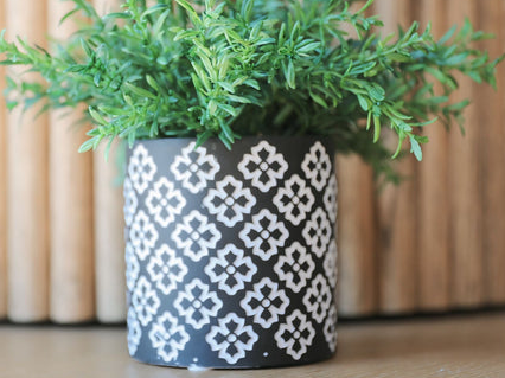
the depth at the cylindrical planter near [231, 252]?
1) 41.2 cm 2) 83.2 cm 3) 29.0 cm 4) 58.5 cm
4
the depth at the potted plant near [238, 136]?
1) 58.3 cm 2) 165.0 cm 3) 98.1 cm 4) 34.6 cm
1
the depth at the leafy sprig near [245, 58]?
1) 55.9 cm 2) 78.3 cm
1
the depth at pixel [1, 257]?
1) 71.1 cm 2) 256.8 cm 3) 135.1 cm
1
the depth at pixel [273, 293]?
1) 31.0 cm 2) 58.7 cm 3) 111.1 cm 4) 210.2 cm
2
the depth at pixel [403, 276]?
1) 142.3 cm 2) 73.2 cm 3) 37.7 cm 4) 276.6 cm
2
